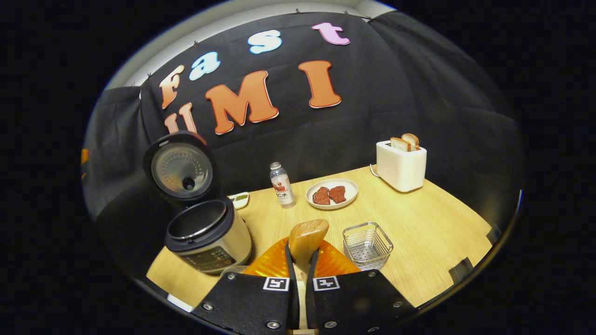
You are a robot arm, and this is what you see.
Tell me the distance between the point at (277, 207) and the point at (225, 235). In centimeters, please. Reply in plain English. As the crow flies, the point at (277, 207) to the point at (225, 235) is 33.6 centimetres.
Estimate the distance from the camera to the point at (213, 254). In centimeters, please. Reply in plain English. Measured from the camera, the point at (213, 254) is 23.3 centimetres away.
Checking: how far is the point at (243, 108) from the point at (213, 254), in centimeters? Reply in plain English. Measured point to point, the point at (243, 108) and the point at (213, 254) are 70.9 centimetres apart.
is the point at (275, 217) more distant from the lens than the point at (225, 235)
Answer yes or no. yes
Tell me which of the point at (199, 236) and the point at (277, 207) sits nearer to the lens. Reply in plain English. Between the point at (199, 236) and the point at (277, 207), the lens is nearest to the point at (199, 236).
